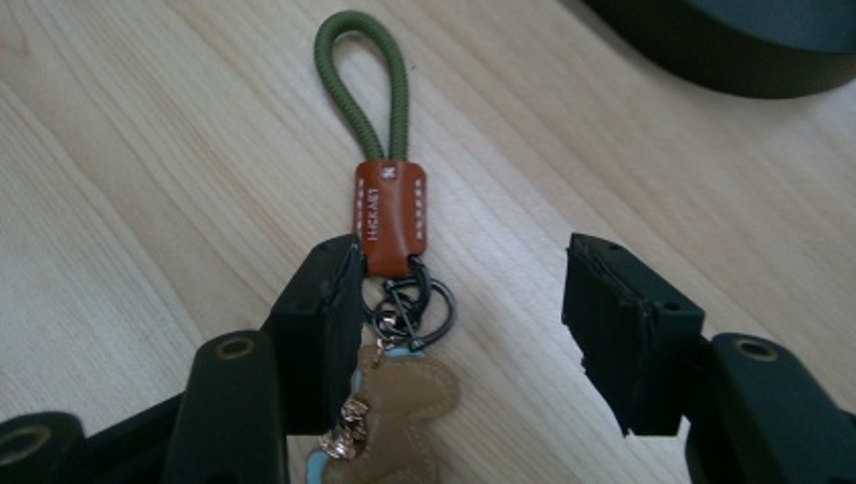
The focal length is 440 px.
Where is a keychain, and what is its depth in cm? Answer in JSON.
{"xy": [376, 448], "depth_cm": 13.8}
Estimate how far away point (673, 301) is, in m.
0.07
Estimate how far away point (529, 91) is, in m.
0.17
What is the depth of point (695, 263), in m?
0.16
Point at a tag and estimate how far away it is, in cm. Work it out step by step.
Location: (390, 208)
Edge pixels: (389, 160), (389, 277)
Apparent size = 277 - 160 = 117 px
True size ≈ 4.0 cm
Distance from the camera = focal length × true size / apparent size = 440 × 4.0 / 117 = 15.0 cm
